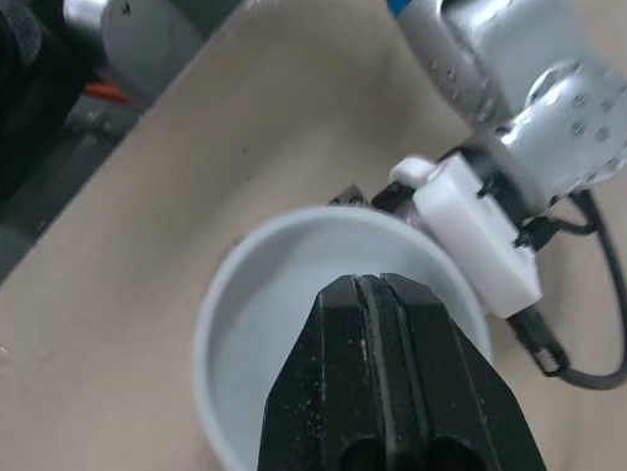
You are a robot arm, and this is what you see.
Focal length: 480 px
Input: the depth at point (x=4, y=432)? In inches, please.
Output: Point (x=4, y=432) sits about 8.2 in away.
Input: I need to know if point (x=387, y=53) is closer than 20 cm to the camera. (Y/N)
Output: N.
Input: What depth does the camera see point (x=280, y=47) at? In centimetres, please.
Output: It's roughly 27.3 cm from the lens.
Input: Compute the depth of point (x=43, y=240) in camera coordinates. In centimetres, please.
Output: Looks like 22.8 cm.
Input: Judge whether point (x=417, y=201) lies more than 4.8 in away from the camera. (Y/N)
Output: Y.
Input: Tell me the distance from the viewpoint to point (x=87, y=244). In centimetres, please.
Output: Point (x=87, y=244) sits about 23.1 cm away.
